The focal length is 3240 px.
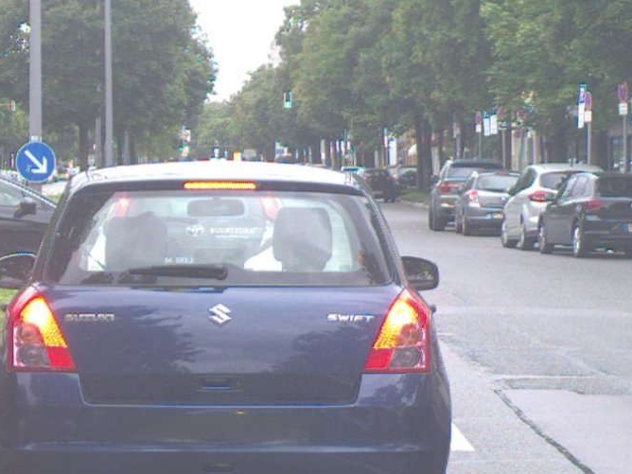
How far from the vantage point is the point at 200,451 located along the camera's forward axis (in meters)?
11.2

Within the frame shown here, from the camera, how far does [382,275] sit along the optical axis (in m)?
11.4

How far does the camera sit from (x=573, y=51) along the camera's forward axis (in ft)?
242

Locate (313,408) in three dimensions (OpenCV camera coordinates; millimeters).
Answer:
(-9, 589, 11230)

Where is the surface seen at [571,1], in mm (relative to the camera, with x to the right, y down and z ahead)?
(5843, -5355, 74148)

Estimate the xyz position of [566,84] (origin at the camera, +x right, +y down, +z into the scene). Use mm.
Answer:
(5764, -3481, 74847)

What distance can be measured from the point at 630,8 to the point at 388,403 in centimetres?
4963

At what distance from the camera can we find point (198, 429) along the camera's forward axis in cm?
1117

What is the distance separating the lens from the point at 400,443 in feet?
36.7

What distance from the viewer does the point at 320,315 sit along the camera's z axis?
11308 millimetres

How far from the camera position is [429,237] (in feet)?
37.4

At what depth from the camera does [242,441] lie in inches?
437

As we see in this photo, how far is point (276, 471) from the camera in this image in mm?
11170
